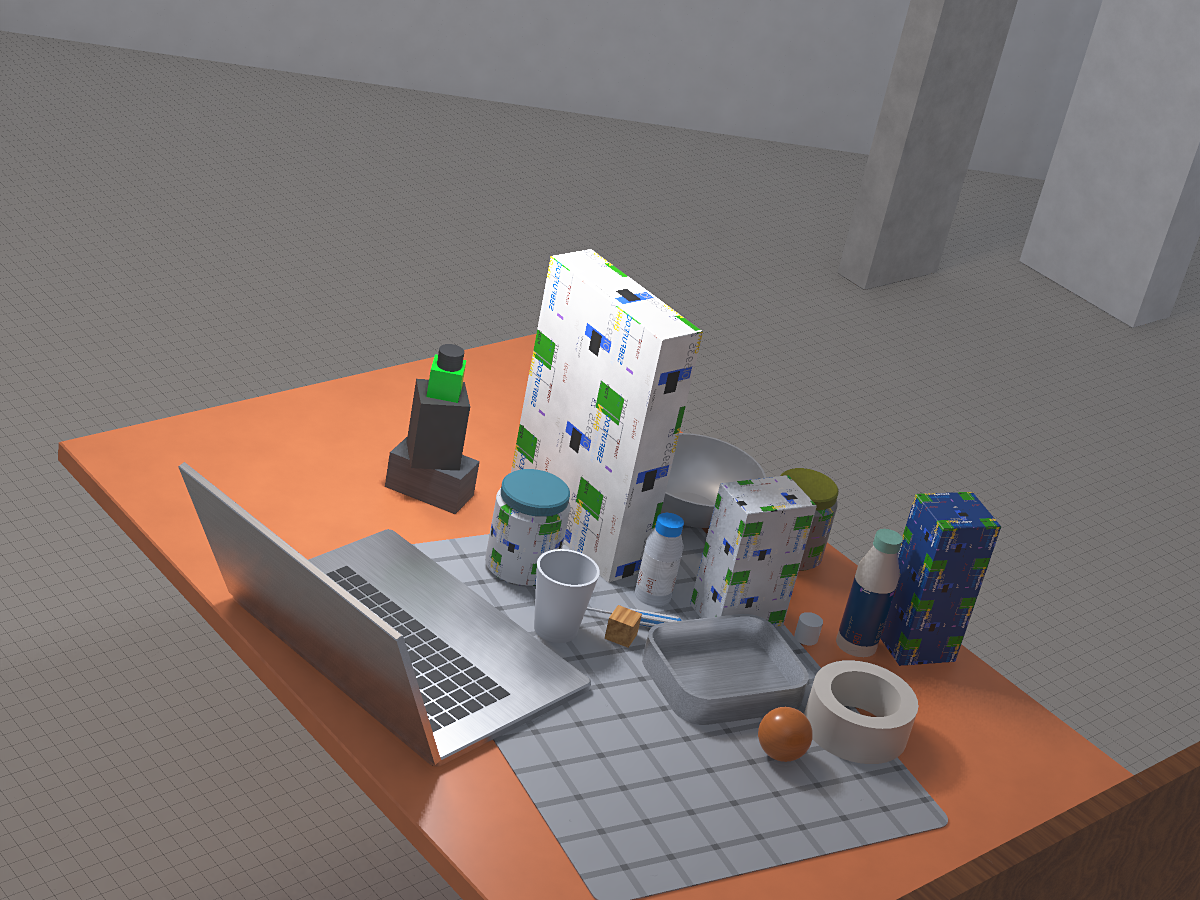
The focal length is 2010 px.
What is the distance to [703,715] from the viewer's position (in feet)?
6.856

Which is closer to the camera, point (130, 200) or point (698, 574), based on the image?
point (698, 574)

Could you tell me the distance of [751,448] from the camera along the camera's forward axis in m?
3.982

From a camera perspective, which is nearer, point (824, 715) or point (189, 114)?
point (824, 715)

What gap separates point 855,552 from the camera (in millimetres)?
3724

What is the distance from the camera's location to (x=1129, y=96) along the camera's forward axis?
183.18 inches

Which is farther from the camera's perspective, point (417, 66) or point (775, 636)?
point (417, 66)

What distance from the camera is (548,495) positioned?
7.262ft

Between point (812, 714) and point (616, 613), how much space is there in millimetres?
242

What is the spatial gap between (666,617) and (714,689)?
113 mm

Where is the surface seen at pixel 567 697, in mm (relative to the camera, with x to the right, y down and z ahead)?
(-34, 257, 2082)

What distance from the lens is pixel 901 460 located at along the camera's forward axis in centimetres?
404.9

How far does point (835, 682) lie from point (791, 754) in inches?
5.01

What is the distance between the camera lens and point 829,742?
6.861 feet

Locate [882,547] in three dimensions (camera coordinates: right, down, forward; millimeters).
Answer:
(308, 106, 2190)

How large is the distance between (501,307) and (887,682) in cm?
229.1

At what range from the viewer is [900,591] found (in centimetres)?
224.6
